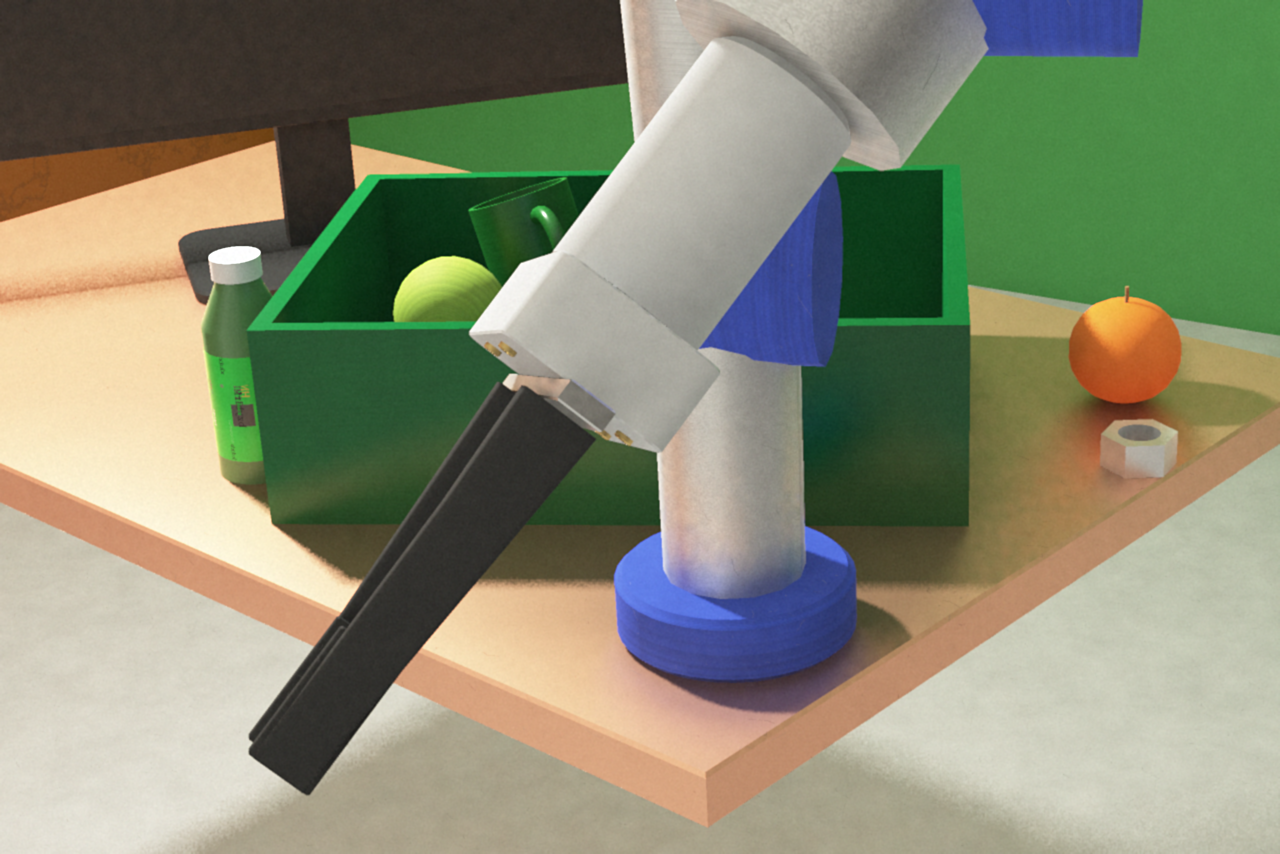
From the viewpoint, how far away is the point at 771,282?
101.1cm

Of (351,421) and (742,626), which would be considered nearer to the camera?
(742,626)

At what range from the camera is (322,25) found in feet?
5.447

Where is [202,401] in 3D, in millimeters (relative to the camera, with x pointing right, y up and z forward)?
(-290, 17, 1464)

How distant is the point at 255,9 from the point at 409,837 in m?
1.107

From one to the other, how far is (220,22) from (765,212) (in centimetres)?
116.4

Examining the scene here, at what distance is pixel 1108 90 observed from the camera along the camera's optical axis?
12.174ft

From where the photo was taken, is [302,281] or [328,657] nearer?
[328,657]

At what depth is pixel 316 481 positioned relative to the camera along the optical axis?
126.8 centimetres

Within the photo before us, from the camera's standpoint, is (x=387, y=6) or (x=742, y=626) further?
(x=387, y=6)

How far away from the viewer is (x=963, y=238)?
4.327ft

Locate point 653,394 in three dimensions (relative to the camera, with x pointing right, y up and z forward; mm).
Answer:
(3, 8, 522)

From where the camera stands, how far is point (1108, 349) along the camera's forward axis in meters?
1.348

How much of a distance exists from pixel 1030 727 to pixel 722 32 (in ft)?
6.942

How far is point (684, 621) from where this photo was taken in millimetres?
1077

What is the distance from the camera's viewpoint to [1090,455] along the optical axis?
1.312 metres

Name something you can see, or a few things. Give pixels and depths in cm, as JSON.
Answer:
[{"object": "nut", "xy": [1138, 448], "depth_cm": 127.2}]

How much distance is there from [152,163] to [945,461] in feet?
11.781
